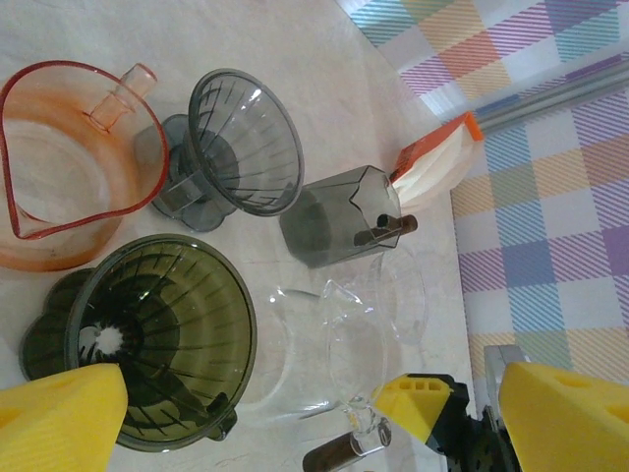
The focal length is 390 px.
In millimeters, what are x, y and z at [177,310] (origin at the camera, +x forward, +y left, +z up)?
(244, 83, -46)

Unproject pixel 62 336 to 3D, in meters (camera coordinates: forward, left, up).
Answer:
(0.216, 0.139, -0.056)

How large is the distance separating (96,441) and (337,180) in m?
0.312

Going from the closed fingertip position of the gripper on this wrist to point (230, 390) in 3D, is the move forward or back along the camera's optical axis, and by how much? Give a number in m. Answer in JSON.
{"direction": "forward", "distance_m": 0.126}

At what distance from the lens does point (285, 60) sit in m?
0.461

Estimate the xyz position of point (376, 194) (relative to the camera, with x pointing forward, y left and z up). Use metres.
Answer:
(0.388, -0.068, 0.043)

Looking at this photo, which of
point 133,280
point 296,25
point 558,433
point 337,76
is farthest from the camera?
point 337,76

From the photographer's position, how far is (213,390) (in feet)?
0.723

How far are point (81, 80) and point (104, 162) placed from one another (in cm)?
8.0

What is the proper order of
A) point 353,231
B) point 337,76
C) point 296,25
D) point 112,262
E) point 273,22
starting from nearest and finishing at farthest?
point 112,262, point 353,231, point 273,22, point 296,25, point 337,76

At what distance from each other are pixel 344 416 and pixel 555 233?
60.0cm

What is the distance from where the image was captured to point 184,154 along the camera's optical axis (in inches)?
10.53

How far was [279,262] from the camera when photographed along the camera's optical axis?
1.261ft

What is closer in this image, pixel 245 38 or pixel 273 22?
pixel 245 38

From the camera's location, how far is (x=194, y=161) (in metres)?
0.242

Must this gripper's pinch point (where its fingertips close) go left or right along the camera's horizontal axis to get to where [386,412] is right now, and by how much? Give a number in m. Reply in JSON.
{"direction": "right", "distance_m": 0.064}

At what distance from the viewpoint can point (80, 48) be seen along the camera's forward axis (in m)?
0.269

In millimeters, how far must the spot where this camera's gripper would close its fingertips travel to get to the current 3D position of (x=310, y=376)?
312

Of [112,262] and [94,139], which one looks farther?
[94,139]

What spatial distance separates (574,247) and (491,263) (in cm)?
15.1

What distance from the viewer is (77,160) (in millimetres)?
252

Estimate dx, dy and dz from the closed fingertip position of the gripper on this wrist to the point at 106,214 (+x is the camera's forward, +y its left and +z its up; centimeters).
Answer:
(8.1, 9.3, 4.5)

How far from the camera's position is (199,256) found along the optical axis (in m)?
0.221

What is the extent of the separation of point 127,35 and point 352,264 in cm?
33.3

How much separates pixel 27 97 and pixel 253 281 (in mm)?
211

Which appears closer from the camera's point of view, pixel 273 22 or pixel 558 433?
pixel 558 433

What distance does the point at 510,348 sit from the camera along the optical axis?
0.261 meters
